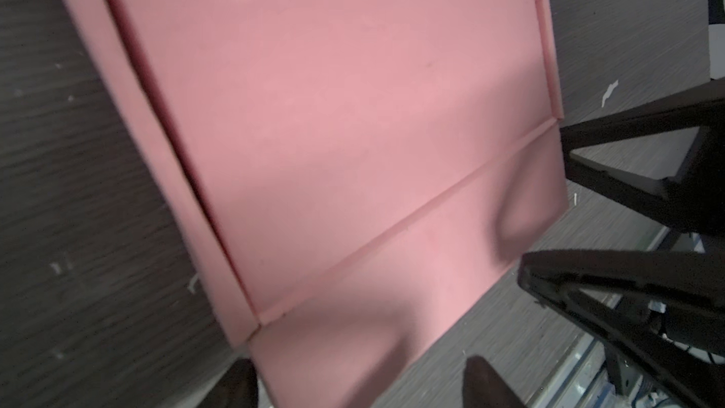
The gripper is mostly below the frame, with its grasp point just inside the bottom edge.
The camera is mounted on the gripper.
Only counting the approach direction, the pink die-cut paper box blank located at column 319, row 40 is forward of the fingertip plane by 2.8 centimeters.
